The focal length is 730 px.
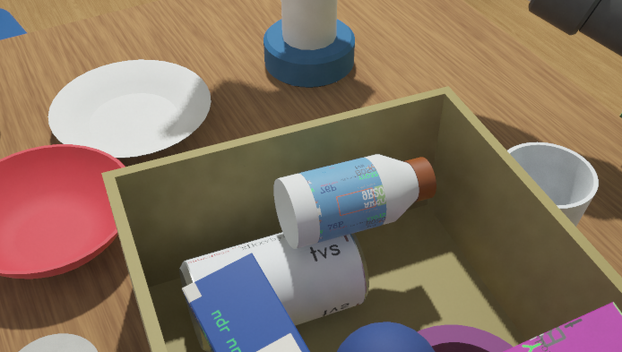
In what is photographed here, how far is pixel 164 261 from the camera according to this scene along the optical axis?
545mm

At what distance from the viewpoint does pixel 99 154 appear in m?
0.617

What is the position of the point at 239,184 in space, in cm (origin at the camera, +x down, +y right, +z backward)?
(0.6, -5.1, -52.4)

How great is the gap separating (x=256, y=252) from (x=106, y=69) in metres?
0.337

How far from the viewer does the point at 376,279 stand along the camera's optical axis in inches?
22.16

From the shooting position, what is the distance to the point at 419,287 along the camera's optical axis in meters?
0.558

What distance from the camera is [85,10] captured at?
2.548 m

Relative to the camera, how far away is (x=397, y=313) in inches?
21.23

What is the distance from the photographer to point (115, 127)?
69.8 cm

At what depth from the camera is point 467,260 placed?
577 millimetres

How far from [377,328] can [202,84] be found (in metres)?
0.372

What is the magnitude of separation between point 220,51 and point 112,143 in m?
0.182

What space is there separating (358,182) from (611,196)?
0.910 ft

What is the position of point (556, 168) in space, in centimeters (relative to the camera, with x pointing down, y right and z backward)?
(-0.5, 18.6, -55.3)

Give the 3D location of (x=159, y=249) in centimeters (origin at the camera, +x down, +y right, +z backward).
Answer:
(5.4, -11.1, -53.6)

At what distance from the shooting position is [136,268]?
0.420m
